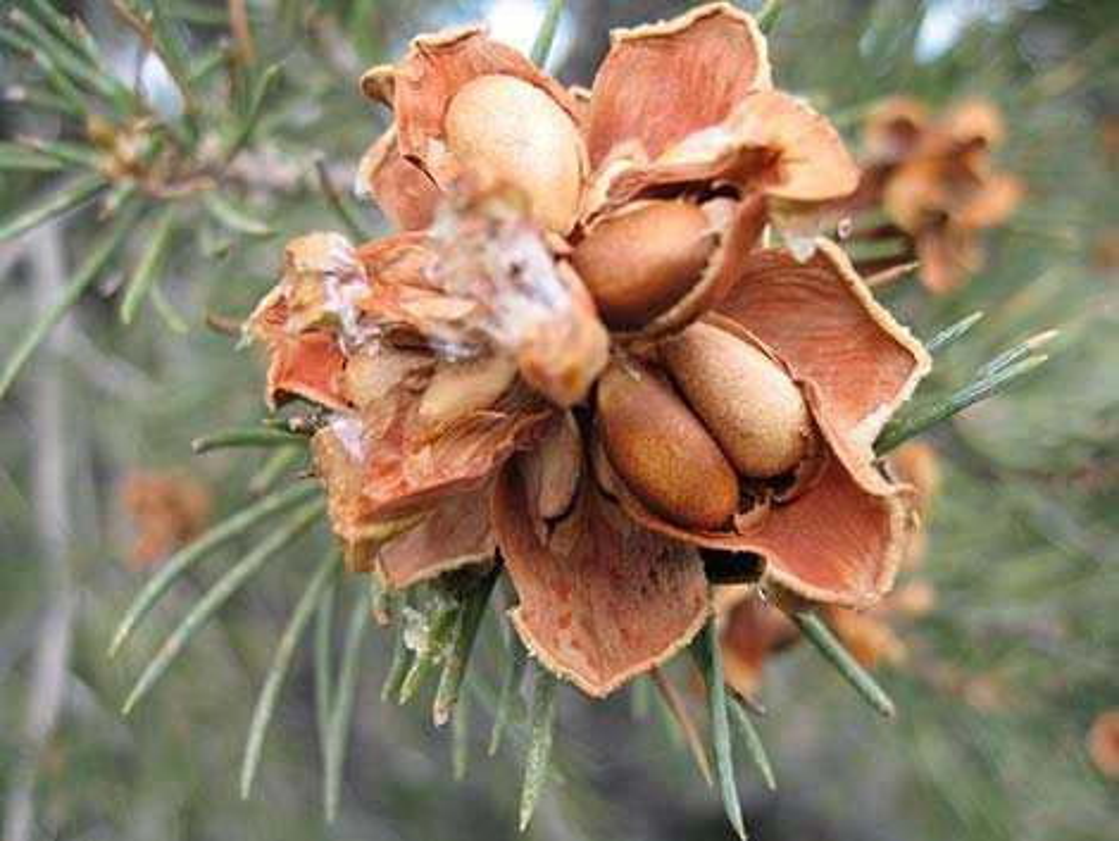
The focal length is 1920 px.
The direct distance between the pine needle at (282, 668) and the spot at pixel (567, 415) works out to 40 mm.
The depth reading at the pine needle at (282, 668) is 151 mm.
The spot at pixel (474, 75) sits 128 mm from the camera.
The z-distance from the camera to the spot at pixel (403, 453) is 122 mm.
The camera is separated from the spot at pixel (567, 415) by 125 mm.
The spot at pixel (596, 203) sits 121 mm from the camera.
